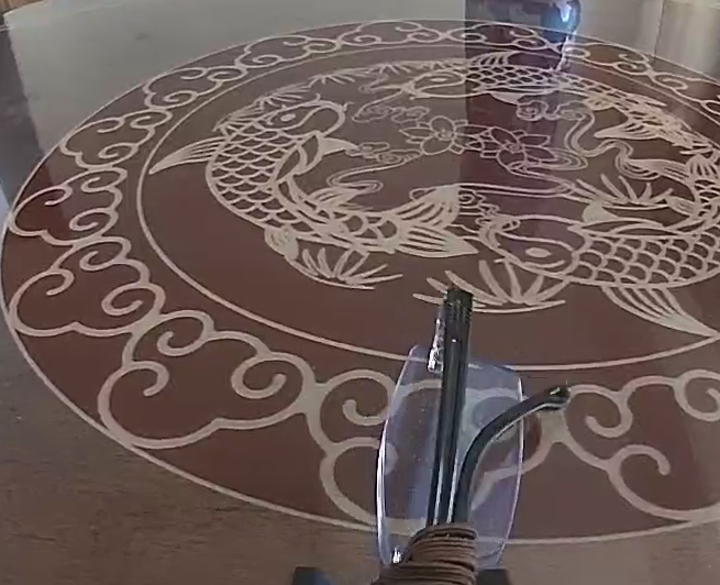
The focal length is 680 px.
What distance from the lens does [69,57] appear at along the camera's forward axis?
0.387m

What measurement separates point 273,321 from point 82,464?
0.212 feet

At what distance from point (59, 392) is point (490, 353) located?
0.383ft

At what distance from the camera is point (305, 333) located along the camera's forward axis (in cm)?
18.3

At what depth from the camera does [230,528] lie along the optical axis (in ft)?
0.453

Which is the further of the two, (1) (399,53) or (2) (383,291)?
(1) (399,53)

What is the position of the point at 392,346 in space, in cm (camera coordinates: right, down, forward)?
(0.9, 1.4, 17.8)

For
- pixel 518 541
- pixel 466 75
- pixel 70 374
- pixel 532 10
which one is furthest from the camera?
pixel 532 10

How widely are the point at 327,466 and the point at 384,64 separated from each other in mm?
240

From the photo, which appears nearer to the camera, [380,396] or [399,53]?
[380,396]

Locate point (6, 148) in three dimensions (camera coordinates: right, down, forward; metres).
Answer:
(-0.169, -0.075, 0.292)

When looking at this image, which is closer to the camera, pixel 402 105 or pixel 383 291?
pixel 383 291

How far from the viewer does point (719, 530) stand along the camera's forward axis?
0.132 meters

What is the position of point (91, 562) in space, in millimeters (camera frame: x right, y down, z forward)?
(-60, 57, 132)

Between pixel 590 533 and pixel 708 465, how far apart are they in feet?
0.127

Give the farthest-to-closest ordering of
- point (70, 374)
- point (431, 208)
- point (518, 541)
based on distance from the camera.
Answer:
1. point (431, 208)
2. point (70, 374)
3. point (518, 541)

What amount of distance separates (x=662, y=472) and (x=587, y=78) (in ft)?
0.783

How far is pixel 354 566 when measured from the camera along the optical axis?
13.0 cm

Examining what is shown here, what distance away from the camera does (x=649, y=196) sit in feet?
0.777

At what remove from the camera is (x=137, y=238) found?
22.3 cm

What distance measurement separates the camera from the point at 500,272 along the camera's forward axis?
0.661ft

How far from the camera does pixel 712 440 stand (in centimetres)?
15.1

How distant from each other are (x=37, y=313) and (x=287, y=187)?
9.6cm
